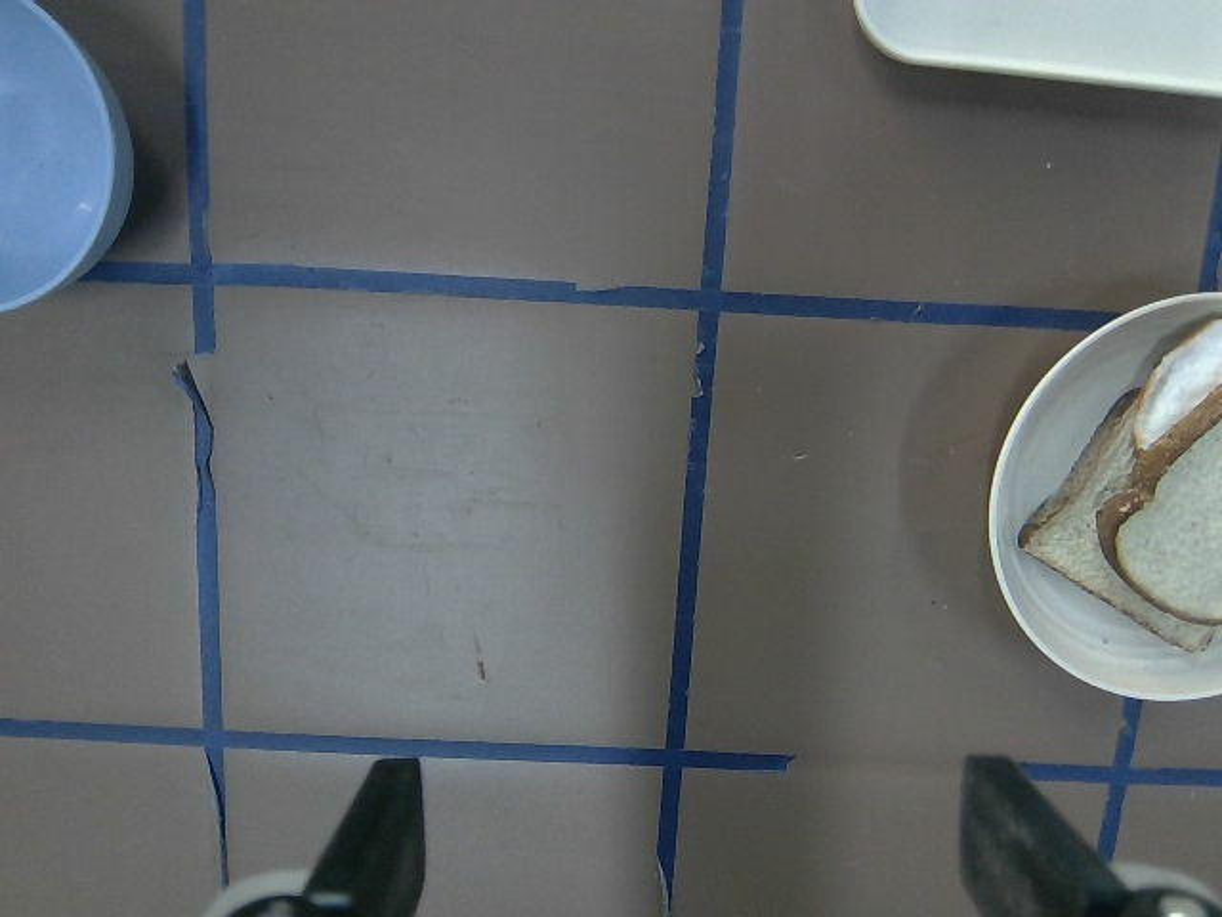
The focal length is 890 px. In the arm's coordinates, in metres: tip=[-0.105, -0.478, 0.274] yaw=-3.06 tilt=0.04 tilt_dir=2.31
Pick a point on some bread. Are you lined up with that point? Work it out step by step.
Bread: pixel (1058, 535)
Spot straight below the gripper: (630, 494)
Offset right in the image: about 0.209 m
Offset up in the image: about -0.023 m
Image right, in the arm's axes = (cos(yaw), sin(yaw)) = (cos(-3.06), sin(-3.06)) = (-0.997, -0.082)
Image up, in the arm's axes = (-sin(yaw), cos(yaw)) = (0.082, -0.997)
Move = offset right * image right + offset up * image up = 0.209 * (-0.997, -0.082) + (-0.023) * (0.082, -0.997) = (-0.210, 0.006) m
Target = tip + move = (-0.105, -0.478) + (-0.210, 0.006) = (-0.315, -0.472) m
Length of the move = sqrt((-0.210)^2 + 0.006^2) = 0.210 m
Lined up (within 0.02 m)? 0.210 >= 0.02, so no
